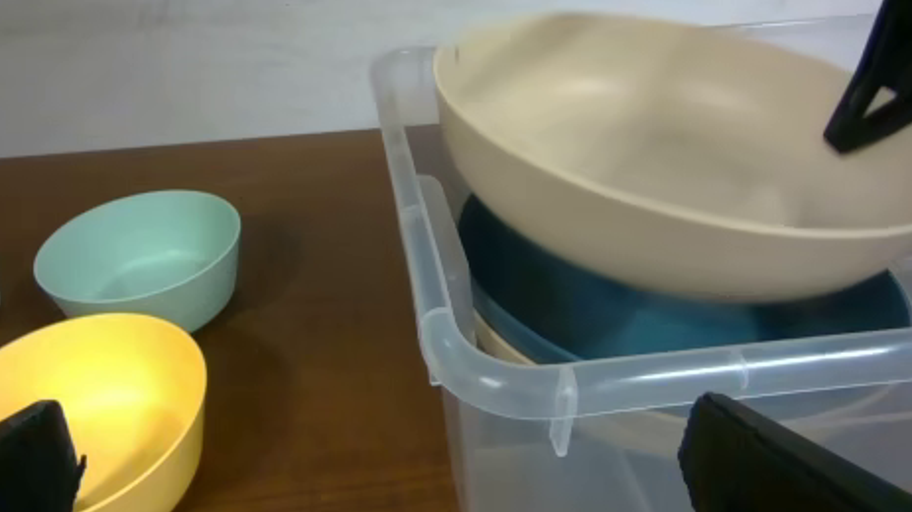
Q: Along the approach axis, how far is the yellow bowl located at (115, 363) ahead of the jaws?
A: roughly 7.1 inches
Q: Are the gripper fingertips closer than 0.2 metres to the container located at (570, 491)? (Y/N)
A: Y
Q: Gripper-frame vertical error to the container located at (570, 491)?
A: 5.0 inches down
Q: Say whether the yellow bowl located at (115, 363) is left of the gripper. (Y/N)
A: Y
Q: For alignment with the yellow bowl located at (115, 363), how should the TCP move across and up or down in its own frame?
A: 5.3 inches left, 5.4 inches down
